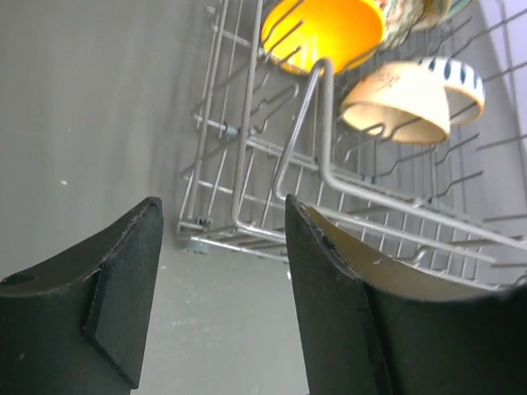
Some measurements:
1. What lateral offset separates the bowl at <397, 103> from the gripper's fingertips, in centimeters?
16.8 cm to the right
2. find the forward offset of the bowl at <397, 103> from the fingertips along the tool axis
Report lengths in centimeters.
20.0 cm
